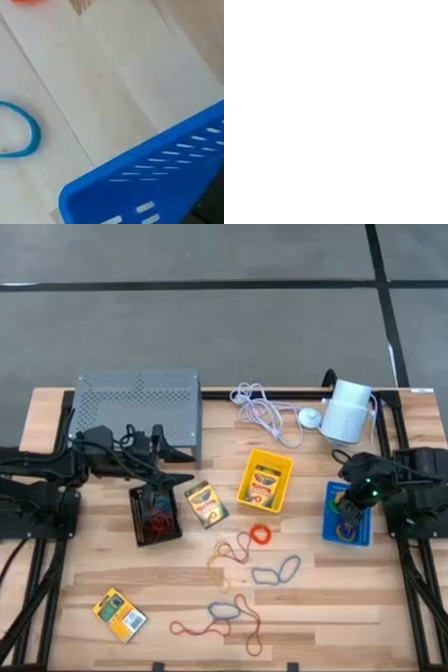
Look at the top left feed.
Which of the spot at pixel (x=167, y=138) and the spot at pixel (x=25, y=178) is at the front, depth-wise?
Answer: spot at pixel (x=167, y=138)
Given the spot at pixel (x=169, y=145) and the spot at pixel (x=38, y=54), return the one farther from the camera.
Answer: spot at pixel (x=38, y=54)
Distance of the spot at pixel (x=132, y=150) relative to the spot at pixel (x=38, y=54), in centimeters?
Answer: 12.6
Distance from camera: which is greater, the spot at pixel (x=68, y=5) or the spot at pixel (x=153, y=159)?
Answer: spot at pixel (x=68, y=5)
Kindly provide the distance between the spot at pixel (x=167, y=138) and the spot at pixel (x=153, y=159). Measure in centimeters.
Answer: 1.8
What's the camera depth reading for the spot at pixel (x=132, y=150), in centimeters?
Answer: 14.9
